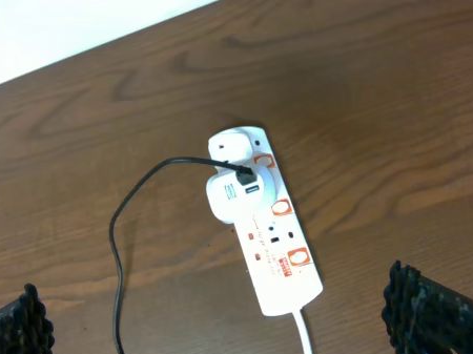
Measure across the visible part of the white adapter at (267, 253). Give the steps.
True span ≈ 6.5 cm
Edges: (246, 262), (305, 240)
Apparent span = √((305 − 246)² + (262 − 240)²) = 63 px
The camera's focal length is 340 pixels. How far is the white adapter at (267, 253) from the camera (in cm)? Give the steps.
Depth = focal length × true span ÷ apparent span = 340 × 6.5 ÷ 63 = 35.1 cm
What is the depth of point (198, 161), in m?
0.412
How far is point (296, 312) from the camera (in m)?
0.345
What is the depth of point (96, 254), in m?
0.415
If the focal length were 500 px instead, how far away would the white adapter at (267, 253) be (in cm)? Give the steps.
Depth = focal length × true span ÷ apparent span = 500 × 6.5 ÷ 63 = 51.6 cm
